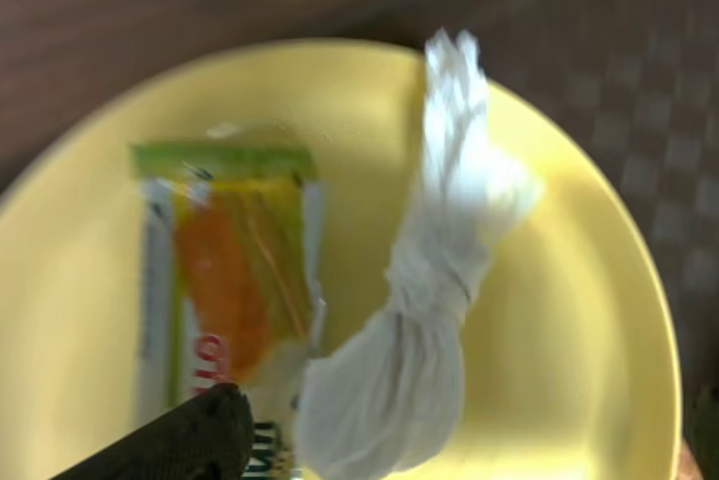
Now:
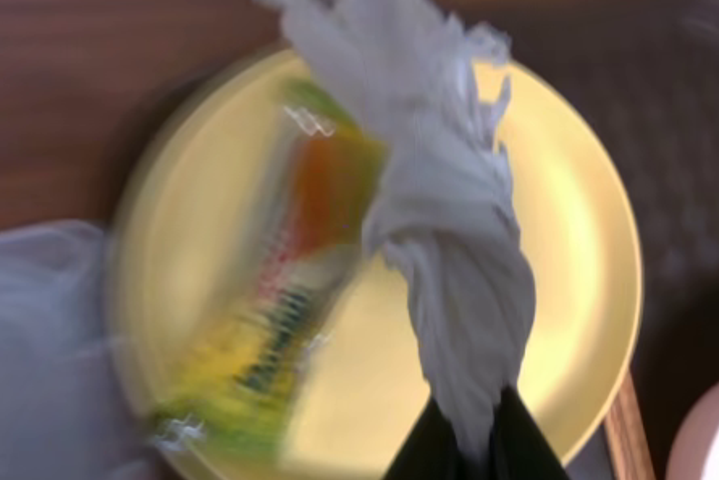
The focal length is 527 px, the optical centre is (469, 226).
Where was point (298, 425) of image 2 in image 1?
out of view
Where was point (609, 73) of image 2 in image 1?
[559, 37]
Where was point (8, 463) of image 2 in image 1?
out of view
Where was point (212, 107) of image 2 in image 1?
[21, 218]
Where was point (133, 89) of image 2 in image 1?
out of view
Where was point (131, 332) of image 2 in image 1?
out of view
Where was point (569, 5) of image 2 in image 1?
out of view
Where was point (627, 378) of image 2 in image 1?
[678, 439]
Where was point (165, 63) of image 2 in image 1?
out of view
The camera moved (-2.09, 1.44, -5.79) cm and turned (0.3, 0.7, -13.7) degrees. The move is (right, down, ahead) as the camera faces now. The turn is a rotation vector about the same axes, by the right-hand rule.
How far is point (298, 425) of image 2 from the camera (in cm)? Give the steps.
In image 1: out of view, so can't triangulate
Depth ~ 19.2 cm
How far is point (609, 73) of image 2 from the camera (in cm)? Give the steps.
In image 1: (559, 37)
Lens distortion: small
Without the rotation = (559, 37) rotated by (-0.3, -0.7, 13.7) degrees = (594, 66)
Disparity in x = 594 - 609 = -15 px
Pixels from centre = 594 - 469 = 125 px
Depth = (focal length * move right - pixels from centre * move ahead) / disparity = (527 * (-2.09) - 125 * (-5.79)) / (-15) = (-1101.43 - (-723.75)) / (-15) = -377.68 / (-15) = 25.2 cm
